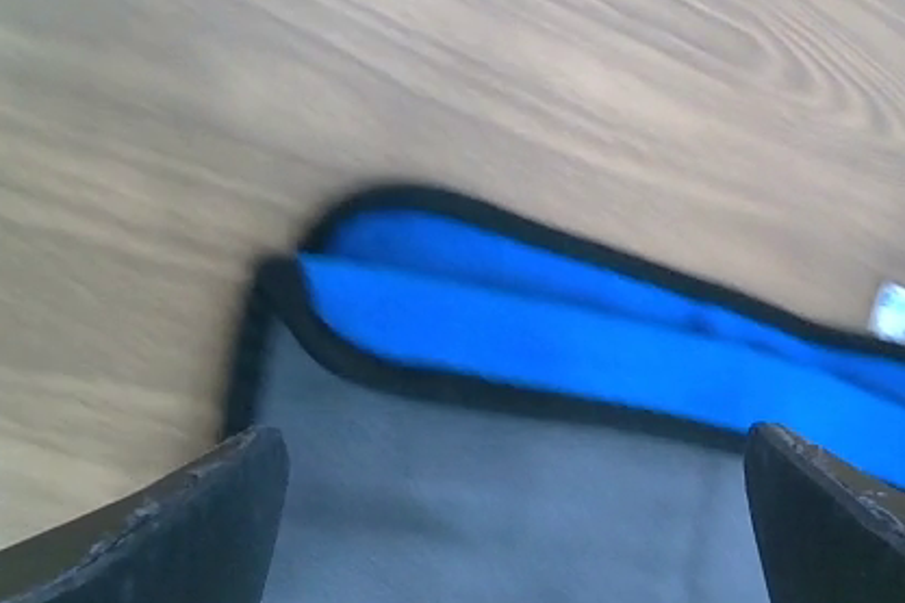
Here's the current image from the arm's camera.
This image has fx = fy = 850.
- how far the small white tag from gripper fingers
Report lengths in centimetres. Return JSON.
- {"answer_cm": 23.2}
